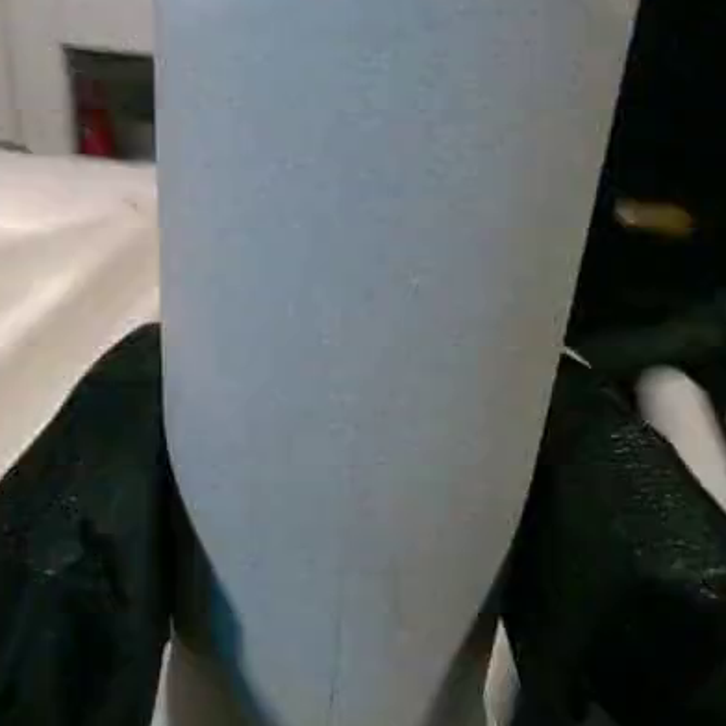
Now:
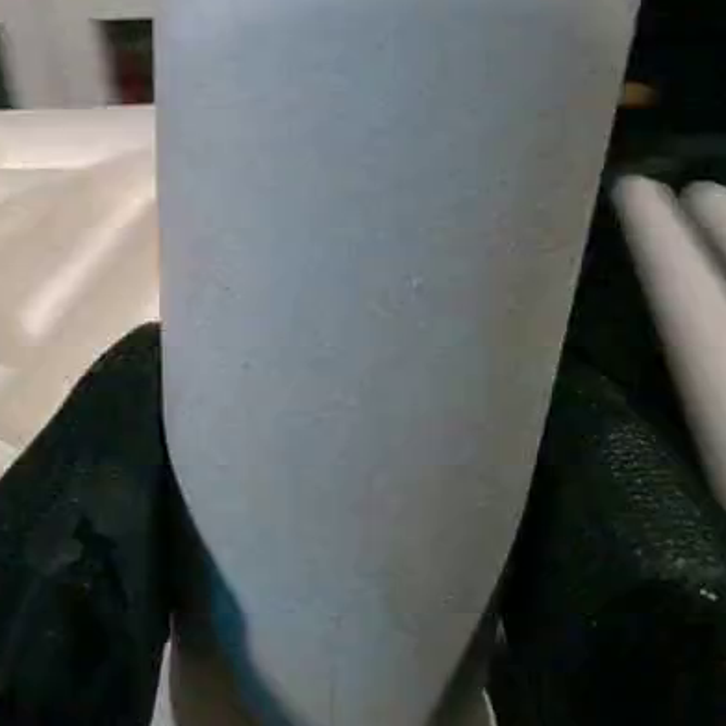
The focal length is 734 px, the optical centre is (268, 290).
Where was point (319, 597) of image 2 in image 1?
moved
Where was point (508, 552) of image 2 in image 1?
on the gripper
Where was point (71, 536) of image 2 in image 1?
on the gripper
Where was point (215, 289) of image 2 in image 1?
moved
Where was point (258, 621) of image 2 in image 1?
moved
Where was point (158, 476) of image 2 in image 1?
on the gripper
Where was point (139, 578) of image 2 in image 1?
on the gripper
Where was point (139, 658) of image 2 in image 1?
on the gripper
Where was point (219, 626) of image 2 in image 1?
on the gripper
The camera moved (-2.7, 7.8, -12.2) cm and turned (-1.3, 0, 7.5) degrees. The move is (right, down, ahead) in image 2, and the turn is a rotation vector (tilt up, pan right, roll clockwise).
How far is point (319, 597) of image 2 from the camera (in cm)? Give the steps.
Match in image 1: it moved, so can't triangulate
Depth by eye ≈ 7.0 cm
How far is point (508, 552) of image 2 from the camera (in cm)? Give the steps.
Match in image 1: it moves with the camera, so can't triangulate
Depth by eye ≈ 7.5 cm
